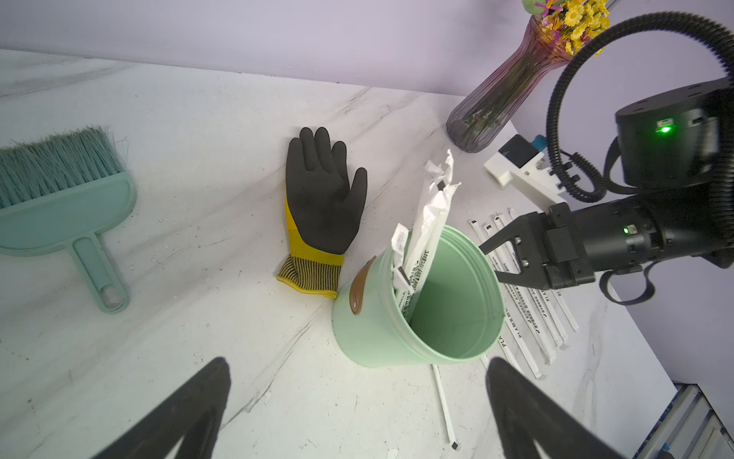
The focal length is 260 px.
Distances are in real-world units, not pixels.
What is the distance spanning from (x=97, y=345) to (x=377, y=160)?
399mm

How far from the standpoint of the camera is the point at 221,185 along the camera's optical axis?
0.329 meters

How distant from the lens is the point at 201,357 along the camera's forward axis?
251 mm

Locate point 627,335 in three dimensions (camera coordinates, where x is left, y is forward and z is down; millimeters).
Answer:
(-530, 509, 202)

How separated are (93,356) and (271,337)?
0.147 metres

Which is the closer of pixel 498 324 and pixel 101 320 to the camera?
pixel 498 324

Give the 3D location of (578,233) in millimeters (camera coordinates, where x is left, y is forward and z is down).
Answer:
(-186, 219, 6)

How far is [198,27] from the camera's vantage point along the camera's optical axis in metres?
0.369

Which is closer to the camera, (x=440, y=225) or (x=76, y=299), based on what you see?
(x=440, y=225)

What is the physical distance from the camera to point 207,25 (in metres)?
0.371

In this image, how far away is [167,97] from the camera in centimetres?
35.0

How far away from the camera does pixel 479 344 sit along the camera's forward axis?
0.200 meters

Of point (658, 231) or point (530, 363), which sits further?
point (530, 363)

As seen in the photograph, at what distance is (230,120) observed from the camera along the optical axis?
0.373 meters

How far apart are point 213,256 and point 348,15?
0.405 metres

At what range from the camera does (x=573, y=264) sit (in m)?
0.213

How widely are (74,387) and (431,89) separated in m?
0.724

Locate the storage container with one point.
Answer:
(369, 330)
